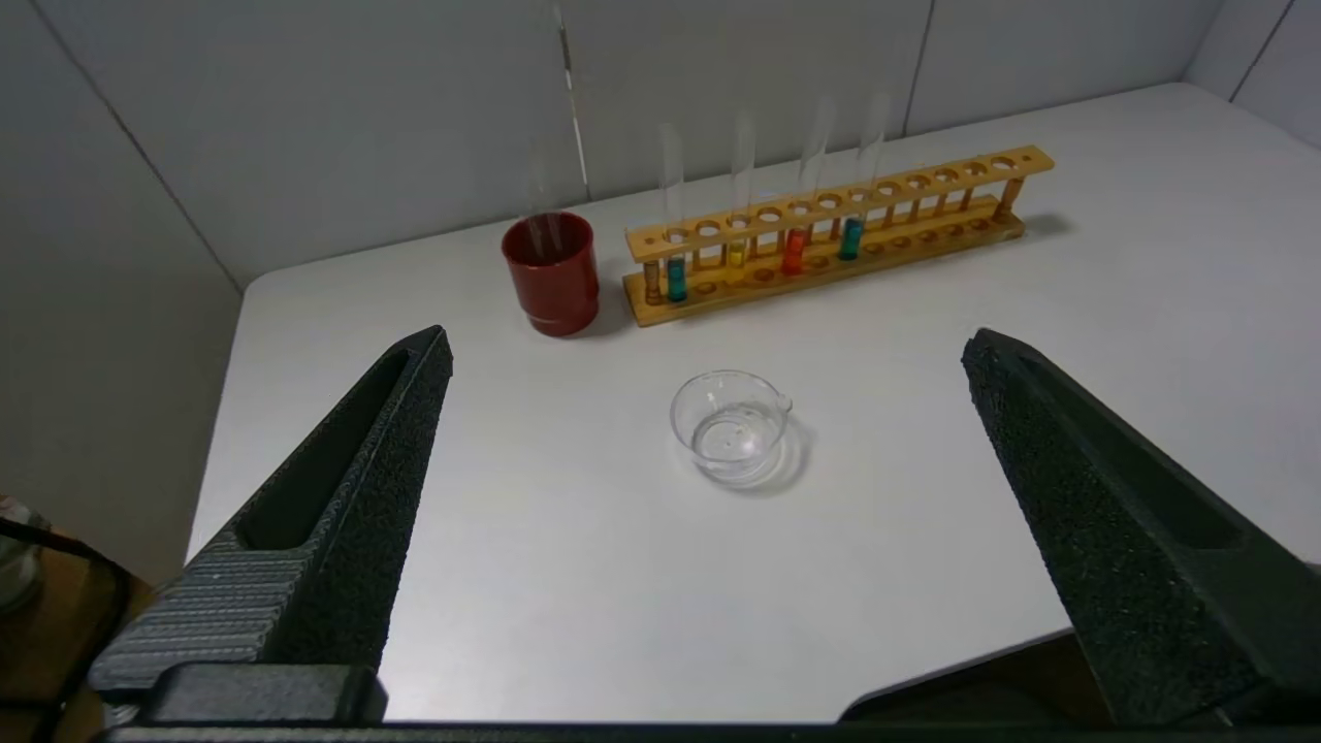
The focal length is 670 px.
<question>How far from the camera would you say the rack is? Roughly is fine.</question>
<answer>65 cm</answer>
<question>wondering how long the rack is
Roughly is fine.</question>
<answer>40 cm</answer>
